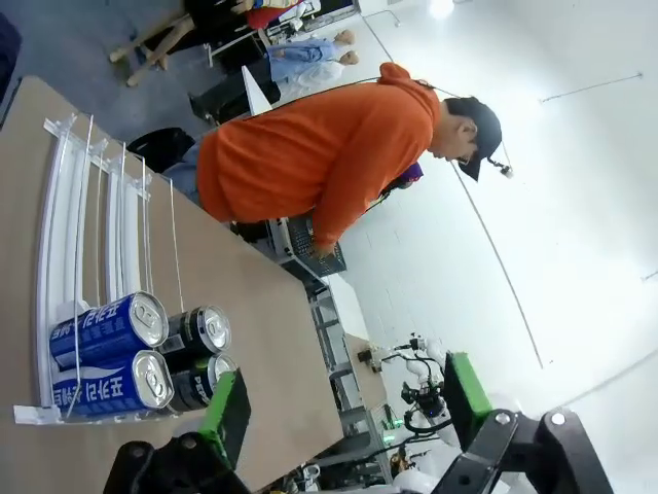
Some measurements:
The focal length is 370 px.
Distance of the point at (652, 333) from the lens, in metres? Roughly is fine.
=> 3.2
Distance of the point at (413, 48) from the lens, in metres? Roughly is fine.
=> 4.8
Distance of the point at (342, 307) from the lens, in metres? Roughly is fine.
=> 3.3
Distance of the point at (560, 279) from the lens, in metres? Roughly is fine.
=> 3.8
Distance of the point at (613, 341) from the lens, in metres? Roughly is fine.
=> 3.4
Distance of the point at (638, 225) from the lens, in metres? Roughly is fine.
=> 3.4
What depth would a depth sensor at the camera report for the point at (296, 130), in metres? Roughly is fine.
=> 0.9
